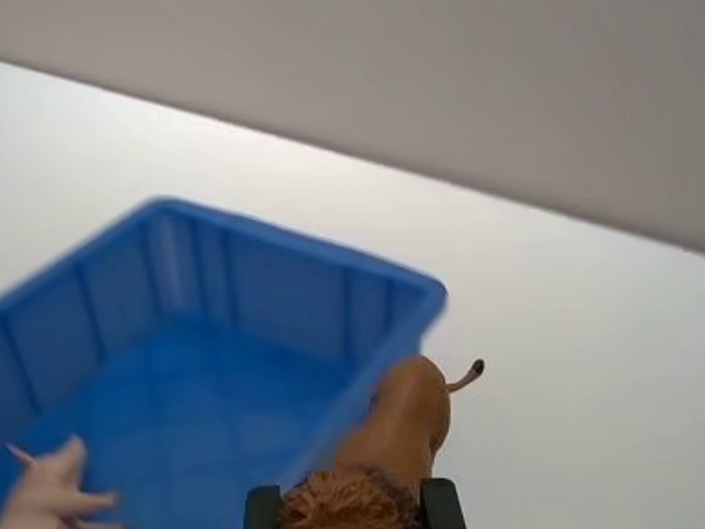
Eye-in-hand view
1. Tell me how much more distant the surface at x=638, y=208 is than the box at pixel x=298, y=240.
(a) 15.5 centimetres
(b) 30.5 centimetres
a
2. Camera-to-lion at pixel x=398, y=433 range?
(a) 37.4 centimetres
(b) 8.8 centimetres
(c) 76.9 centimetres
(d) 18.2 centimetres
d
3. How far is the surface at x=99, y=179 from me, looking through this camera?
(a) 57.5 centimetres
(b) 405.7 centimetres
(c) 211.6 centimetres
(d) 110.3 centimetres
a
